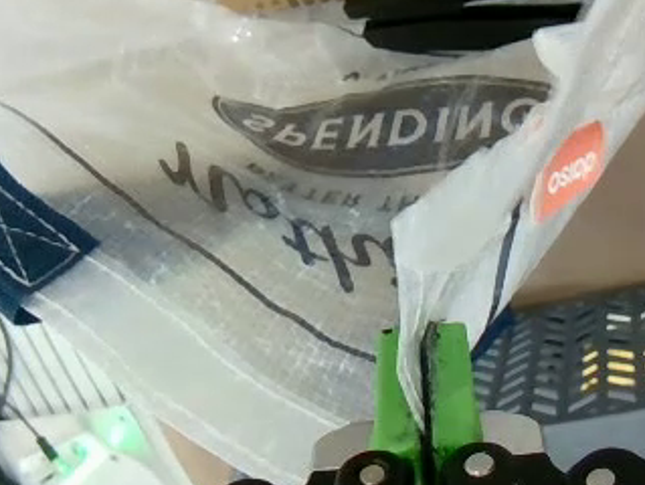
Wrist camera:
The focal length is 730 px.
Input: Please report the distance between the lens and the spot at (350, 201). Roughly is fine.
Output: Roughly 0.25 m
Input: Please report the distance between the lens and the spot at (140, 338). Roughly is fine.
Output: Roughly 0.19 m
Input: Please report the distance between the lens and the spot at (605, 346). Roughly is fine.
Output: Roughly 0.34 m
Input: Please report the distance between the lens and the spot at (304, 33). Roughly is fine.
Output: Roughly 0.35 m
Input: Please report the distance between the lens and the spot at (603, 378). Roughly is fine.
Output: Roughly 0.31 m
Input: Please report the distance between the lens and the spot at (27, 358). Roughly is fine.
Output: Roughly 0.77 m
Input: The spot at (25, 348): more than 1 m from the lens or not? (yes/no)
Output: No
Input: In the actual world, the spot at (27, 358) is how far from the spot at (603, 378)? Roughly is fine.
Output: Roughly 0.65 m
